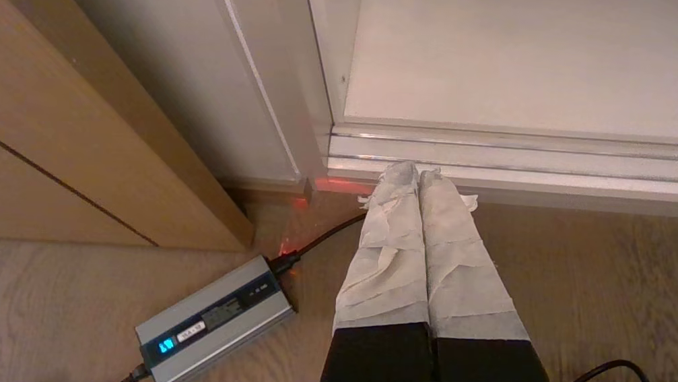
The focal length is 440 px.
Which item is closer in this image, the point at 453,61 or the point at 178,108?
the point at 178,108

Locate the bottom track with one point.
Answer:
[547,157]

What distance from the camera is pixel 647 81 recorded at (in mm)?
750

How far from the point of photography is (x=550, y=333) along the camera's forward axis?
652 millimetres

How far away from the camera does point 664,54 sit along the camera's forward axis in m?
0.769

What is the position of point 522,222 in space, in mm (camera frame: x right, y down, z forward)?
(318, 54, 731)

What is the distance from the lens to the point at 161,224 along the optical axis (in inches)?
25.02

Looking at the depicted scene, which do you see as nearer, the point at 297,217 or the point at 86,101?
the point at 86,101

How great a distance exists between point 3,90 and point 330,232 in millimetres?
484

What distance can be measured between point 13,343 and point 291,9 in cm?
67.2

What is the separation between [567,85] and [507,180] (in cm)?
22.9

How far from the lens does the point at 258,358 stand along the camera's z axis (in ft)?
2.206

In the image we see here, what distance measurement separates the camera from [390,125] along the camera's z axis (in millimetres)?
761

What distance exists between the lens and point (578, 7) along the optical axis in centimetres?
83.5

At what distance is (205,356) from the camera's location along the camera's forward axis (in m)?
0.634

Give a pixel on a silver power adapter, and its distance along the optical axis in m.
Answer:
(215, 319), 0.656 m

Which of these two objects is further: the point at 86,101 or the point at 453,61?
the point at 453,61

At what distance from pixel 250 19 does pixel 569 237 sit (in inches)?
23.84

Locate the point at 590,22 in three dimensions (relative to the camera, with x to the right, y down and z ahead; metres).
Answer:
(0.491, -0.330, 0.816)
